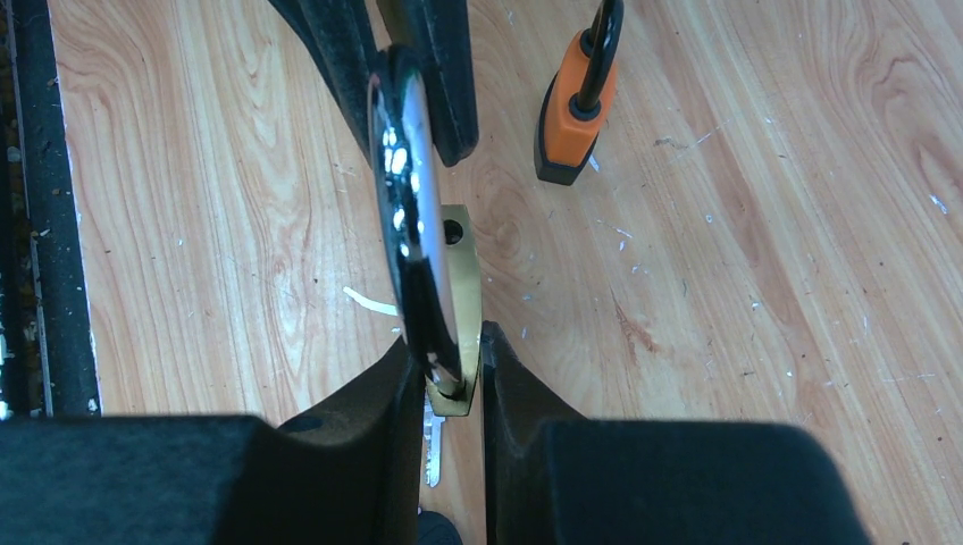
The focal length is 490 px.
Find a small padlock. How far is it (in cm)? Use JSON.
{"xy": [579, 93], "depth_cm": 16.0}
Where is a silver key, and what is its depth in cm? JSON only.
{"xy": [433, 443], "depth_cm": 18.1}
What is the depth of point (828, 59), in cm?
22.5
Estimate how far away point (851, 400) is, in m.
0.191
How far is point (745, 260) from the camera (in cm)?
20.2
